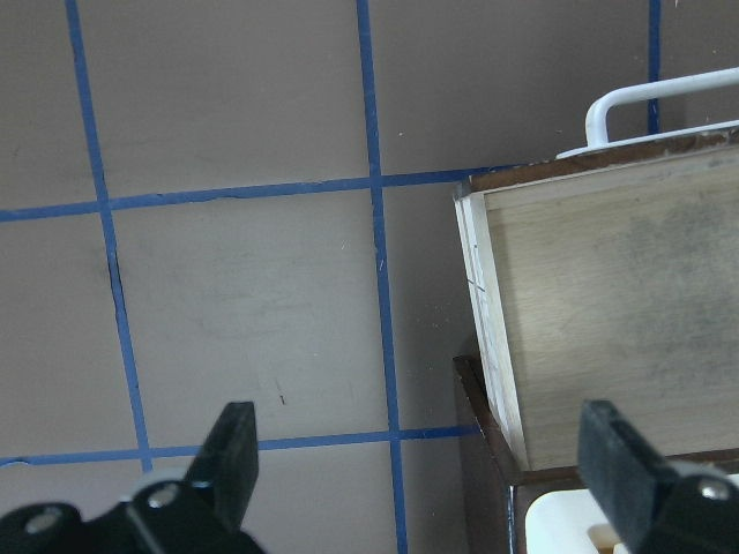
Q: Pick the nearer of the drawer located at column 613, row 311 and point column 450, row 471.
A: The drawer located at column 613, row 311.
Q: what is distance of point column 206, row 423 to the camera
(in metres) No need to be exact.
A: 0.51 metres.
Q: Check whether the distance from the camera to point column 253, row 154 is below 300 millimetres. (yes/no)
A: No.
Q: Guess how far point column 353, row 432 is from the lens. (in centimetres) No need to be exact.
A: 51 centimetres.
